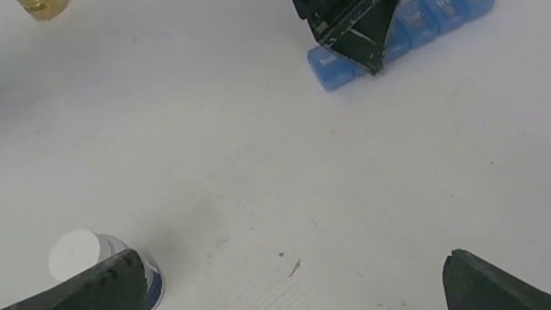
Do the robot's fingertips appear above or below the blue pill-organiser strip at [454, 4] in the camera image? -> below
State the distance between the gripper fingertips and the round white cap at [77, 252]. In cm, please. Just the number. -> 24.2
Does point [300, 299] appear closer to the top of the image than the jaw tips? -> no
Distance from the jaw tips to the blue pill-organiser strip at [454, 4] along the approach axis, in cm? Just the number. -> 34.4
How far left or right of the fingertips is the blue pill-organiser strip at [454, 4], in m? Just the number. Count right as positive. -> 0.138
